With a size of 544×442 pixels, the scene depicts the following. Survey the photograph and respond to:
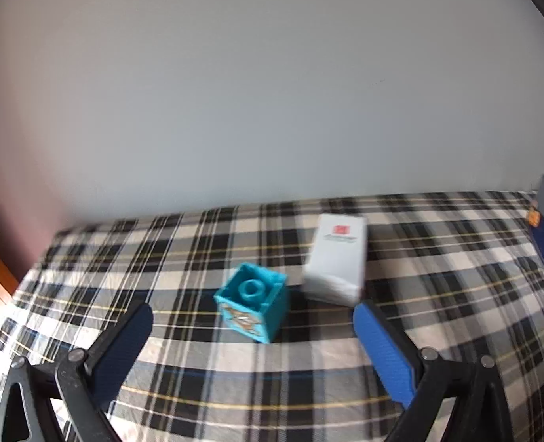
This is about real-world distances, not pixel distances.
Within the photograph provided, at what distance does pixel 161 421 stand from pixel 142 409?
0.055ft

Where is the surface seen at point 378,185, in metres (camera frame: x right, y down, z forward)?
(0.134, -0.045, 0.281)

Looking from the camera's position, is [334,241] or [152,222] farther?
[152,222]

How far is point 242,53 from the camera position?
0.20m

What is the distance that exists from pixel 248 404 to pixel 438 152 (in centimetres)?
33.4

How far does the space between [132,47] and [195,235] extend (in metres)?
0.24

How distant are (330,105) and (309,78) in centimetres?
3.8

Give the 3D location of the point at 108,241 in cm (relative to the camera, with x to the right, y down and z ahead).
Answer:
(-21.0, 2.4, 26.1)

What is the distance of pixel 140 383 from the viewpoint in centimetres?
12.0

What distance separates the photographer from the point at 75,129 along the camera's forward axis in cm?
23.5

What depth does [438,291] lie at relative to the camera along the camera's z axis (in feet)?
0.52

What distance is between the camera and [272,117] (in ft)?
0.80

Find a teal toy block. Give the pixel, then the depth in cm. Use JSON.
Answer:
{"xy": [253, 302], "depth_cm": 13.3}

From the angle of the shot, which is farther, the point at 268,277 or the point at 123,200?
the point at 123,200

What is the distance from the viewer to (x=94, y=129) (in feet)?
0.79

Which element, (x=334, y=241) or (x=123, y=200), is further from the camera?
(x=123, y=200)

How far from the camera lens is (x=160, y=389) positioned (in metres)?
0.12

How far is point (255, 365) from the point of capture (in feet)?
0.44

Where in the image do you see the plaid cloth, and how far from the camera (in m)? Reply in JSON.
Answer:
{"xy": [220, 379], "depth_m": 0.126}

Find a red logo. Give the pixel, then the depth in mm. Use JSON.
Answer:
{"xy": [341, 230], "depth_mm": 193}
